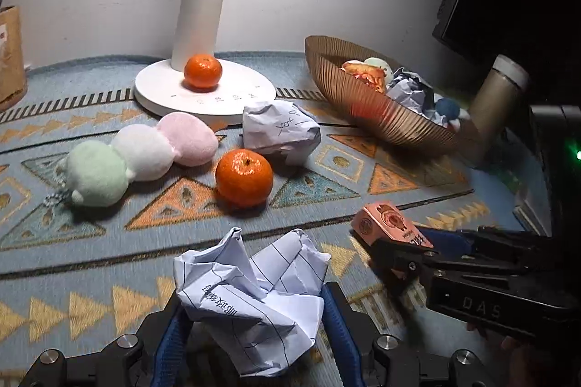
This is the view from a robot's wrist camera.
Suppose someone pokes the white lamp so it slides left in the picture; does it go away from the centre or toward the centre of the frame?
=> away from the centre
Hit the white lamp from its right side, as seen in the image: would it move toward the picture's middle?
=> no
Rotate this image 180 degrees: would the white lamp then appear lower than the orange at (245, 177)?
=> yes
